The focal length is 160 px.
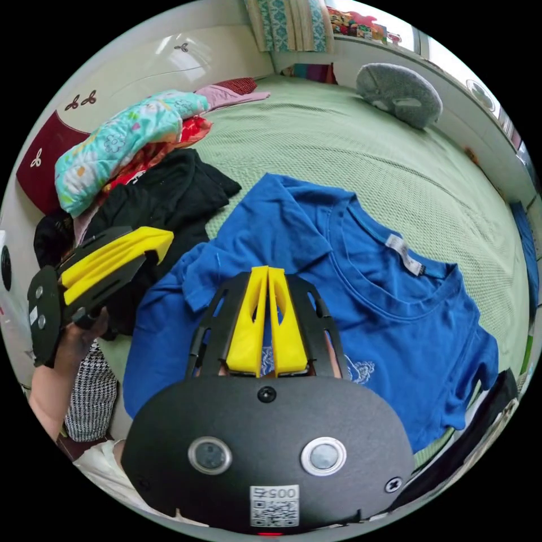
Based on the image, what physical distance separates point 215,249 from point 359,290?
164 millimetres

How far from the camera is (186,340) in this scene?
15.5 centimetres

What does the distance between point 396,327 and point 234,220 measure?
0.226 meters

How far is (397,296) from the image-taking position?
0.145m

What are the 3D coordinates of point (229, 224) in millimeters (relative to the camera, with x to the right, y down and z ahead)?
(-51, -58, 178)

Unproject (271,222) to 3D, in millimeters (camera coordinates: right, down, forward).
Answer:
(-2, -60, 178)

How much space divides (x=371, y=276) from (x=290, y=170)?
0.650 ft

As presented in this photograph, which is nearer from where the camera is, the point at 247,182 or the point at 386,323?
the point at 386,323

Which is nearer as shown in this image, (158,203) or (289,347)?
(289,347)

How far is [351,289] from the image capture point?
15.6 centimetres

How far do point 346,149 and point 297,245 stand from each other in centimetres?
24.7

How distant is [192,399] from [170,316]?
0.495 feet

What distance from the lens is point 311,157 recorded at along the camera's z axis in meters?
0.226

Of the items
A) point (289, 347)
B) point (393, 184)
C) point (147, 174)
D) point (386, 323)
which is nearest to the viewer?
point (289, 347)

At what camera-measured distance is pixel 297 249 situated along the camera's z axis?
17.0 centimetres

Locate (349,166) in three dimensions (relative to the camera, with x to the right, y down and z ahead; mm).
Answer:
(130, -181, 212)

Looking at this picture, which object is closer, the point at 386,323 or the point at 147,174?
the point at 386,323

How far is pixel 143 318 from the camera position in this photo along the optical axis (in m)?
0.161

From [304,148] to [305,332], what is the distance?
31.6 cm

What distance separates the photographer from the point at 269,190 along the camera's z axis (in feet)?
0.617

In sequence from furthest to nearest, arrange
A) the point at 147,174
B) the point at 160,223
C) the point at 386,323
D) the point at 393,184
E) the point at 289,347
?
the point at 147,174
the point at 393,184
the point at 160,223
the point at 386,323
the point at 289,347

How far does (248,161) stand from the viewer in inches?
9.42

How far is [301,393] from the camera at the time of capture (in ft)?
0.144
